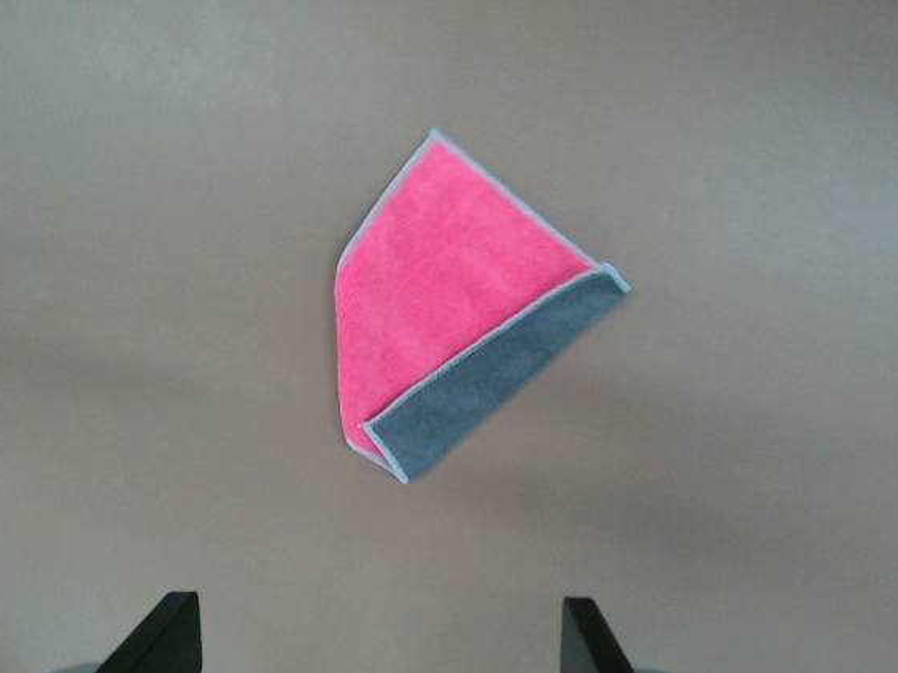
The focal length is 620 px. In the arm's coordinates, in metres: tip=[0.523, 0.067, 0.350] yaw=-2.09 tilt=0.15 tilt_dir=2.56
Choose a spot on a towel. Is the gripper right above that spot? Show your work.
Towel: pixel (463, 293)
Going straight down, the gripper lands at: (412, 342)
Gap right in the picture ≈ 0.041 m
Gap up in the picture ≈ 0.039 m
Picture right, in the arm's axes = (cos(yaw), sin(yaw)) = (cos(-2.09), sin(-2.09)) = (-0.496, -0.868)
Picture up, in the arm's axes = (-sin(yaw), cos(yaw)) = (0.868, -0.496)
Move = gap right · picture right + gap up · picture up = 0.041 · (-0.496, -0.868) + 0.039 · (0.868, -0.496) = (0.014, -0.055) m
New position = tip + move = (0.523, 0.067) + (0.014, -0.055) = (0.537, 0.012) m
Length of the move = √(0.014² + (-0.055)²) = 0.057 m
Lined up (within 0.02 m)? 0.057 ≥ 0.02, so no
